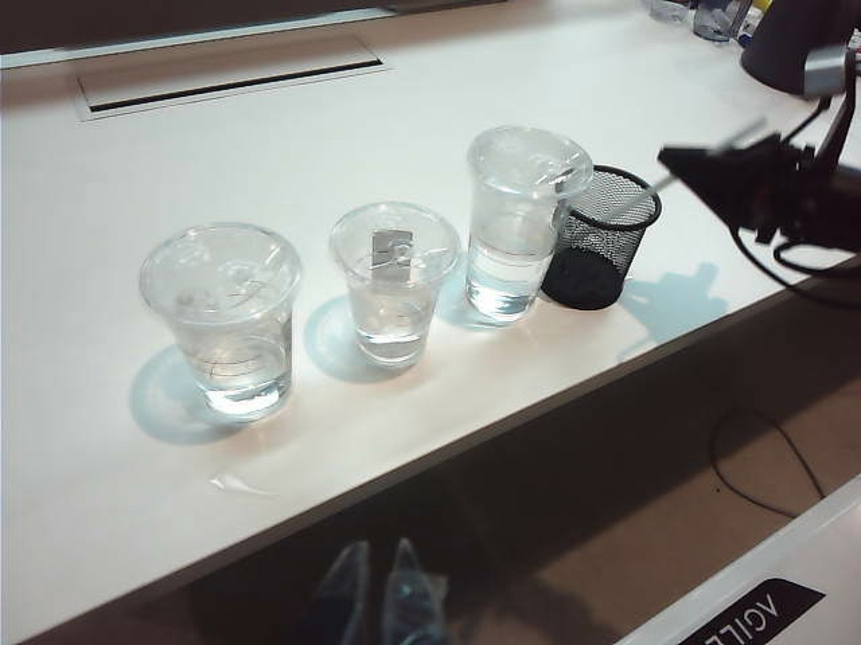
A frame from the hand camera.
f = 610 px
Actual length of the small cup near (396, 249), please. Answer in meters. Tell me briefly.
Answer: 0.119 m, roughly.
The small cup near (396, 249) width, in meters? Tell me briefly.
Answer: roughly 0.078 m
